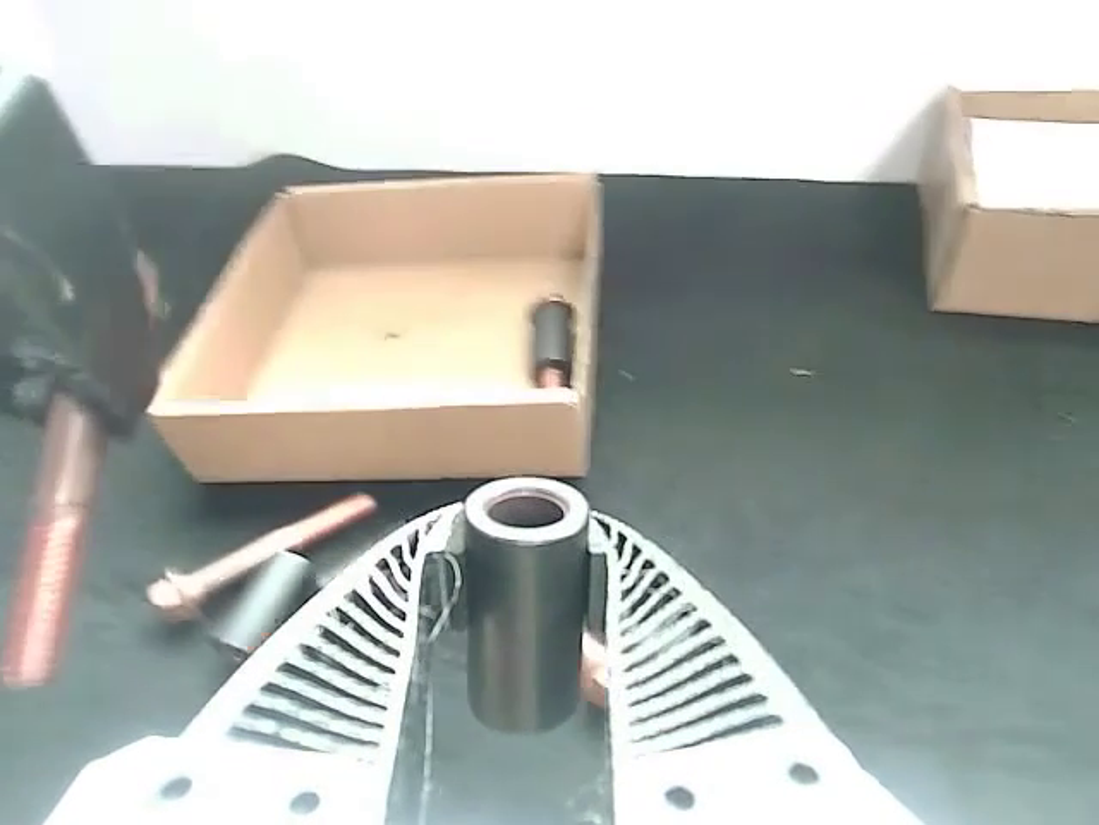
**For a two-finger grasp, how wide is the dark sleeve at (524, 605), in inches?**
0.7

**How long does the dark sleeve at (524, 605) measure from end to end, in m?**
0.041

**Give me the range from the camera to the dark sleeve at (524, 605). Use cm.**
11.7

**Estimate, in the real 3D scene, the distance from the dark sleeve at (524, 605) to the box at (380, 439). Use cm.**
17.3

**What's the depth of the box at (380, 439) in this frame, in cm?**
28.0

